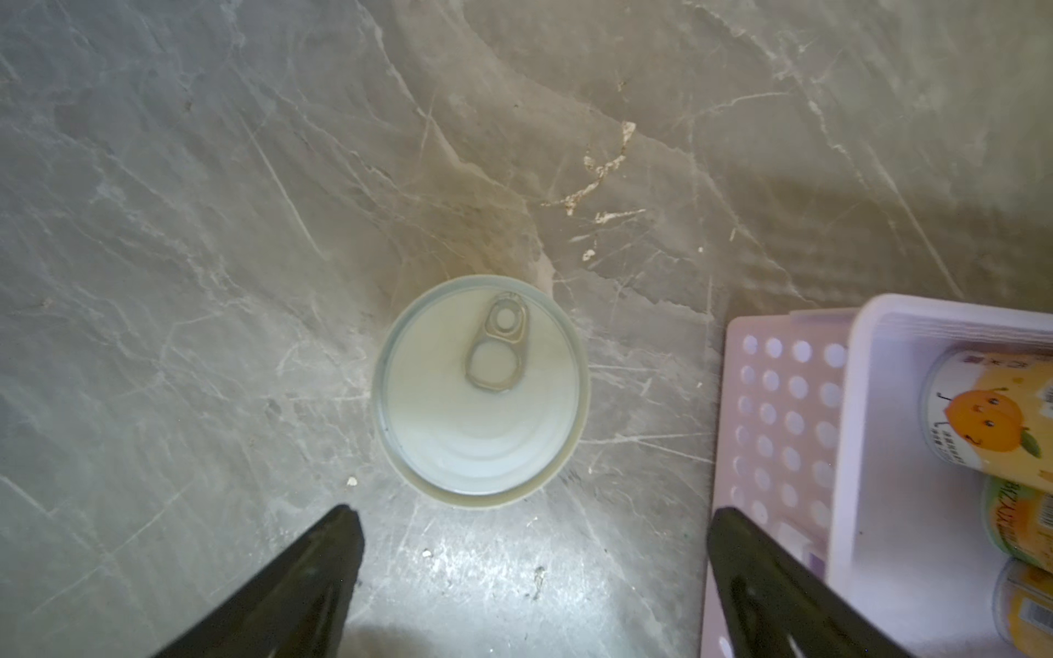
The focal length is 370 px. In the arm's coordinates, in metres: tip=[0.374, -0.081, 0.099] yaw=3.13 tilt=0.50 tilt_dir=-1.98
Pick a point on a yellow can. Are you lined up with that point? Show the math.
Yellow can: at (481, 392)
Going straight down, the gripper lands at: (508, 470)
Error right in the picture ≈ -0.009 m
Error up in the picture ≈ 0.027 m
Picture right, in the arm's axes = (cos(yaw), sin(yaw)) = (cos(3.13), sin(3.13)) = (-1.000, 0.012)
Picture up, in the arm's axes = (-sin(yaw), cos(yaw)) = (-0.012, -1.000)
Move = error right · picture right + error up · picture up = -0.009 · (-1.000, 0.012) + 0.027 · (-0.012, -1.000) = (0.009, -0.027) m
New position = tip + move = (0.374, -0.081) + (0.009, -0.027) = (0.383, -0.108) m
Distance to move = √(0.009² + (-0.027)²) = 0.028 m
Lined up (within 0.02 m)? 0.028 ≥ 0.02, so no
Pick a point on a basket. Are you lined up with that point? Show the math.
Basket: at (786, 410)
Going straight down, the gripper lands at: (508, 470)
Error right in the picture ≈ 0.126 m
Error up in the picture ≈ 0.011 m
Picture right, in the arm's axes = (cos(yaw), sin(yaw)) = (cos(3.13), sin(3.13)) = (-1.000, 0.012)
Picture up, in the arm's axes = (-sin(yaw), cos(yaw)) = (-0.012, -1.000)
Move = error right · picture right + error up · picture up = 0.126 · (-1.000, 0.012) + 0.011 · (-0.012, -1.000) = (-0.126, -0.009) m
New position = tip + move = (0.374, -0.081) + (-0.126, -0.009) = (0.248, -0.090) m
Distance to move = √((-0.126)² + (-0.009)²) = 0.126 m
Lined up (within 0.02 m)? 0.126 ≥ 0.02, so no
